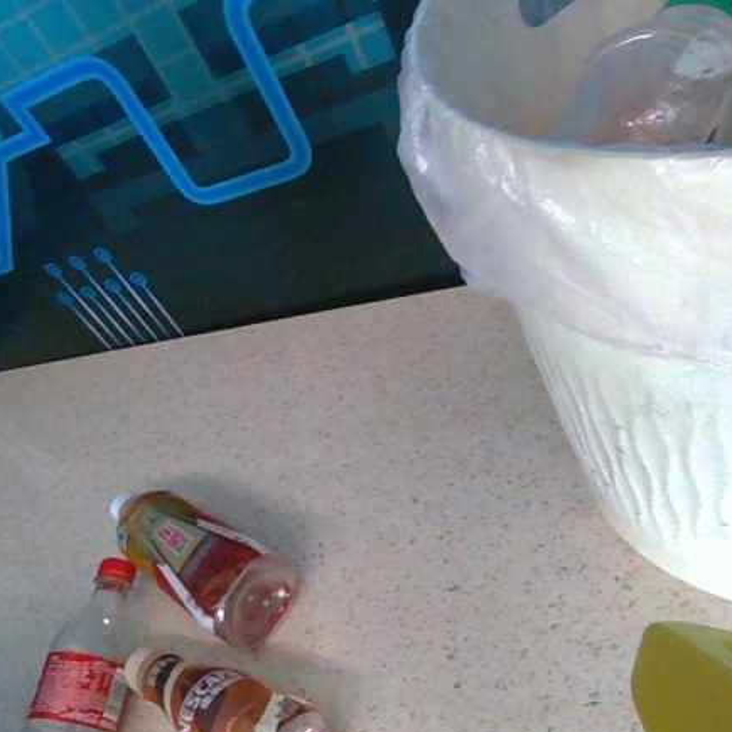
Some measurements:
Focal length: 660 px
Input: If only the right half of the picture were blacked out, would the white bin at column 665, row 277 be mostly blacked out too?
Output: yes
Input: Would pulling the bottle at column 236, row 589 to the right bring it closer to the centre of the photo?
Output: yes
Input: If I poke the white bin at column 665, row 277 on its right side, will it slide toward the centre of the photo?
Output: yes
